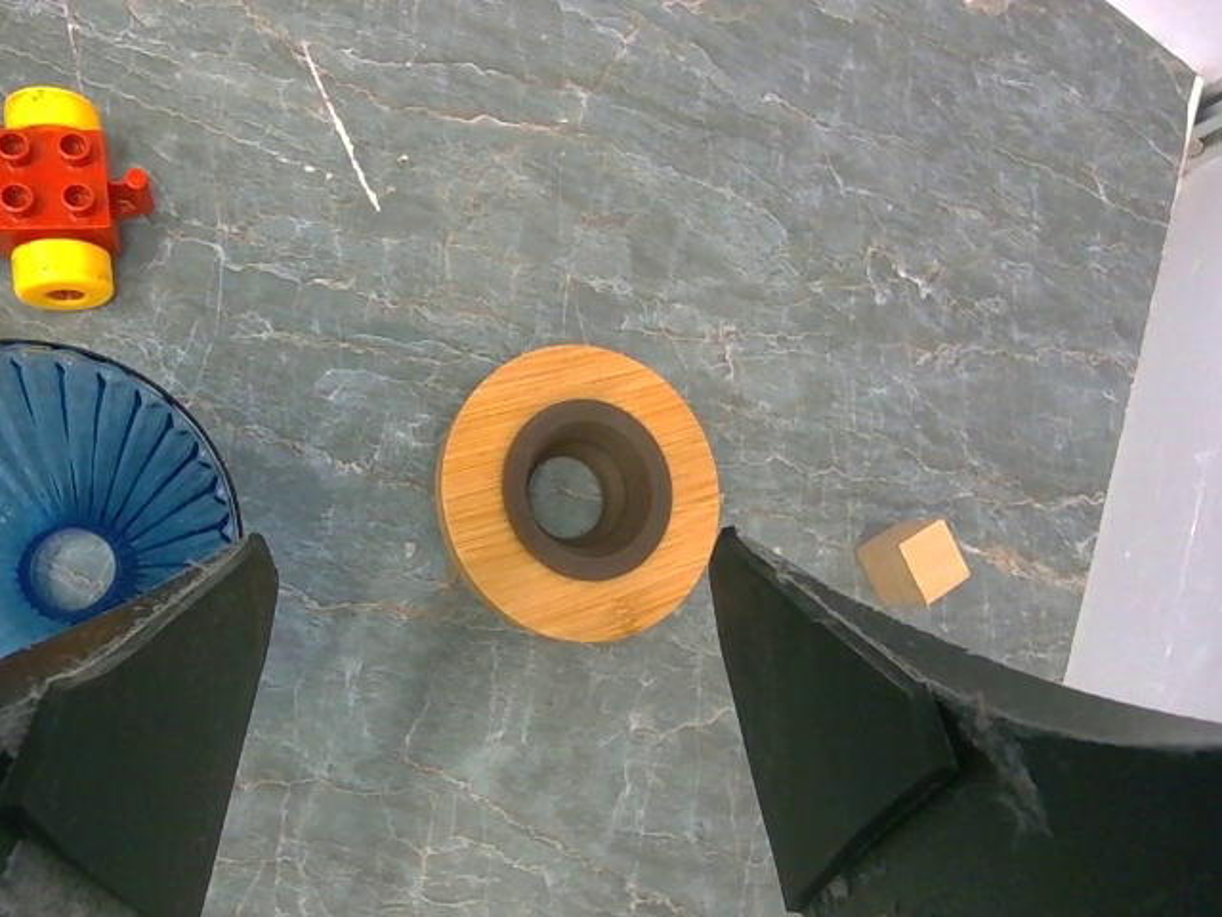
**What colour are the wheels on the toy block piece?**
Yellow

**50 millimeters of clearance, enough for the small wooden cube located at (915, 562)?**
Yes.

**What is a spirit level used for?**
It is used to check whether a surface is perfectly horizontal or vertical.

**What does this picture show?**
A gripper's dark jaws reach over a grey-green, marble-patterned surface holding a round wooden ring with a dark brown centre, a small wooden cube, a ribbed blue bowl-like object and a toy block piece with wheels.

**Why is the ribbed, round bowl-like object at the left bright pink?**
It isn't pink; it's blue.

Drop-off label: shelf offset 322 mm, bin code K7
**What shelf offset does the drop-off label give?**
The label gives a shelf offset of 322 mm.

